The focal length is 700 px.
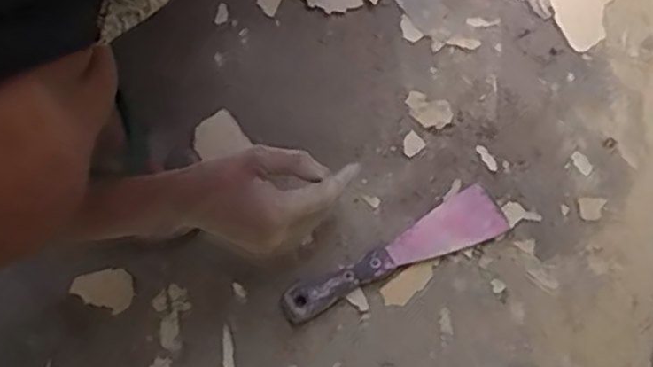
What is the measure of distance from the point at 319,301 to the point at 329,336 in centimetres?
3.1

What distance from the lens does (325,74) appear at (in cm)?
66.4

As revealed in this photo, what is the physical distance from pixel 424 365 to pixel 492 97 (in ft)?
0.82

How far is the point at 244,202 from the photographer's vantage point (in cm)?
51.6

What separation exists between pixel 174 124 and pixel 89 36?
1.201ft

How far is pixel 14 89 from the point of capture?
243 millimetres

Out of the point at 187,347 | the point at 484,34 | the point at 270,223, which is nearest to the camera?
the point at 270,223

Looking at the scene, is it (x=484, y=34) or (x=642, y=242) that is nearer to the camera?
(x=642, y=242)

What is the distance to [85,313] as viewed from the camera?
644mm

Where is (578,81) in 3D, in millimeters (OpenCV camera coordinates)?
(233, -94, 649)

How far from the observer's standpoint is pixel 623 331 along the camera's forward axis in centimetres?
58.5

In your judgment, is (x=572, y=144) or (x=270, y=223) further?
(x=572, y=144)

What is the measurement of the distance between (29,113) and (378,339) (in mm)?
407

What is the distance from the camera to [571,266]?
23.82 inches

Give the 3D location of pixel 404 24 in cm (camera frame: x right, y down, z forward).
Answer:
(7.4, -15.1, 66.5)

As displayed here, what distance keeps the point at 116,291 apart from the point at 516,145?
0.38 m

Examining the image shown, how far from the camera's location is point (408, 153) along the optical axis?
0.63m

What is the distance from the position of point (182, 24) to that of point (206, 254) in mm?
228

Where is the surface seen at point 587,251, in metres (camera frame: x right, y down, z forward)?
(0.226, 0.059, 0.607)

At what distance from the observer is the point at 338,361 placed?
585 millimetres

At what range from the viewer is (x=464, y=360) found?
586 millimetres

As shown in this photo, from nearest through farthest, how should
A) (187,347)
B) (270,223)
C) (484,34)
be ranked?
1. (270,223)
2. (187,347)
3. (484,34)

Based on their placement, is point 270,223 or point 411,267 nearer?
point 270,223
